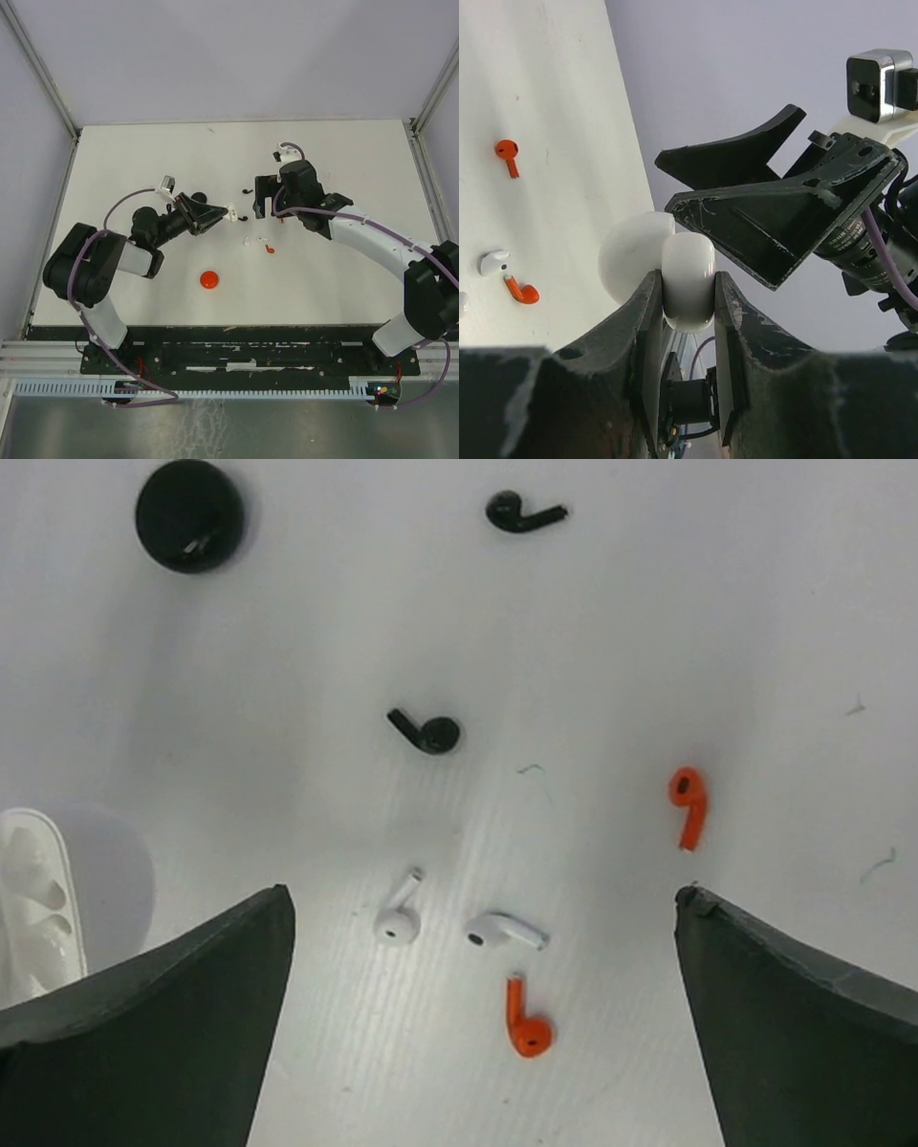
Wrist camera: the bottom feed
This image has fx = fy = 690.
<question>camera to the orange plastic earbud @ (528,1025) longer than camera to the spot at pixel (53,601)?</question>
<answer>No</answer>
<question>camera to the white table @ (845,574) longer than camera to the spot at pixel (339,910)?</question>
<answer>No</answer>
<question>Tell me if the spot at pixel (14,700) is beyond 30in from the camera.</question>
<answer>No</answer>
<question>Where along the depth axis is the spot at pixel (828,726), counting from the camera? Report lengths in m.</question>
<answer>0.251m</answer>
